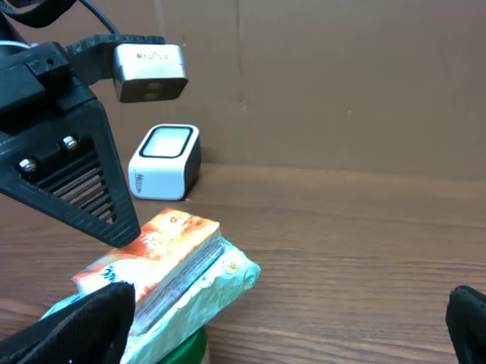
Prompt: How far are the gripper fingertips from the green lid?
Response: Distance from the fingertips to the green lid: 13.6 cm.

